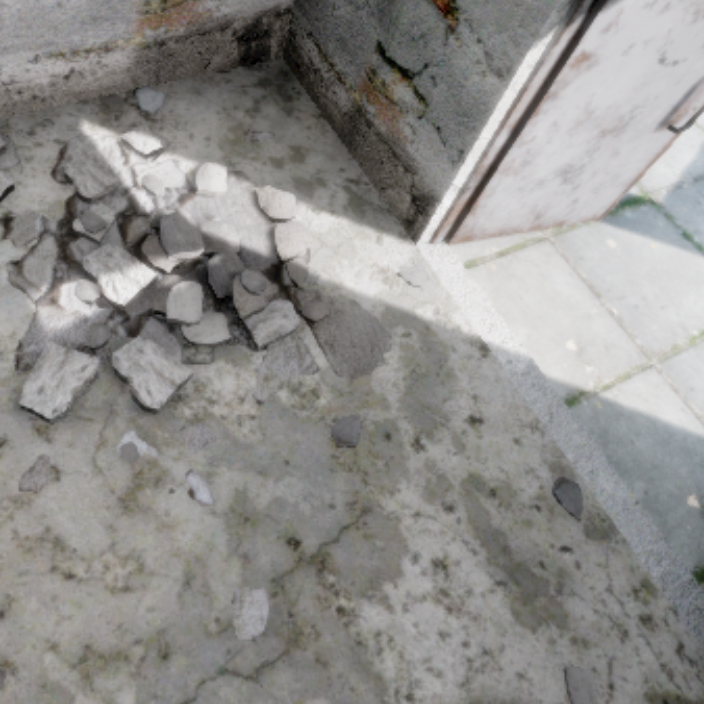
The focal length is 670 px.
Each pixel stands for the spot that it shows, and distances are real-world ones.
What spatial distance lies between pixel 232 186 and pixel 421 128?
118 centimetres

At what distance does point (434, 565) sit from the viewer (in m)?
3.28

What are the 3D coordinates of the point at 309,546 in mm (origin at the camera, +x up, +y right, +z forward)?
(-866, -219, 3155)

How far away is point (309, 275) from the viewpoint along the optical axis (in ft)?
12.5

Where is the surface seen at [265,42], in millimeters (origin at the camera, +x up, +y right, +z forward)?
(2179, -612, 4424)

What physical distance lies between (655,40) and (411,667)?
297 cm

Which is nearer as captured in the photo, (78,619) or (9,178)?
(78,619)

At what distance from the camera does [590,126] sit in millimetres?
3571

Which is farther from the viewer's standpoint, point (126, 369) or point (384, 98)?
point (384, 98)

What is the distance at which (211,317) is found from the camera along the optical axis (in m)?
3.45

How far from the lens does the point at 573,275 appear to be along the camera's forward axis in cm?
450

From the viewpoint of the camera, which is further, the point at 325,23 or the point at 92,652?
the point at 325,23

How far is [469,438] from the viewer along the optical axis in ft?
11.9

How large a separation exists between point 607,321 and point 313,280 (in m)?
1.87

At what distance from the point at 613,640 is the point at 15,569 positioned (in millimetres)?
2658

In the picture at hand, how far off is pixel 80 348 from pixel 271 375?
99 cm

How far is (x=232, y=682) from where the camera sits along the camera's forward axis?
9.27 feet

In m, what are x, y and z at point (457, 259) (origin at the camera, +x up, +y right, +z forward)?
(0.59, 0.62, 4.18)

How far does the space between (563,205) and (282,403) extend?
220 cm

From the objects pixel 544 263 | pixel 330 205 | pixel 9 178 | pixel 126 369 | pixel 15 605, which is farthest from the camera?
pixel 544 263

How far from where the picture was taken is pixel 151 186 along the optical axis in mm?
3762

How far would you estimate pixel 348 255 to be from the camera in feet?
13.0

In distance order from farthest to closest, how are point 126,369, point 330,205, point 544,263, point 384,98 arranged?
point 544,263 → point 330,205 → point 384,98 → point 126,369
